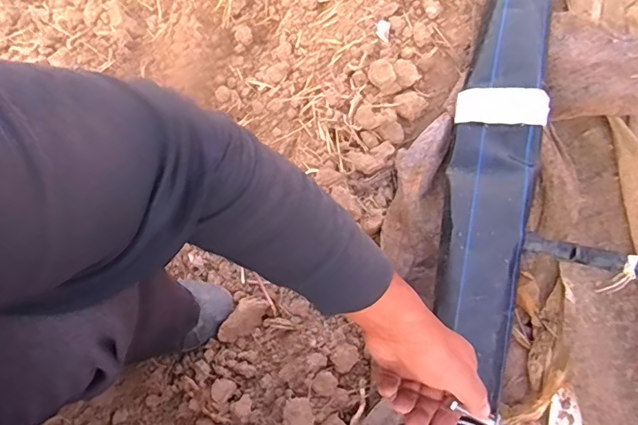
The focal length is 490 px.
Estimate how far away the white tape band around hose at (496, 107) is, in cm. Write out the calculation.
Edges: (455, 106), (550, 109)
Physical span ≈ 12.7 cm
Span in pixels = √((550 − 455)² + (109 − 106)²) = 95 px
Depth = focal length × physical span / span in pixels = 490 × 12.7 / 95 = 65.5 cm
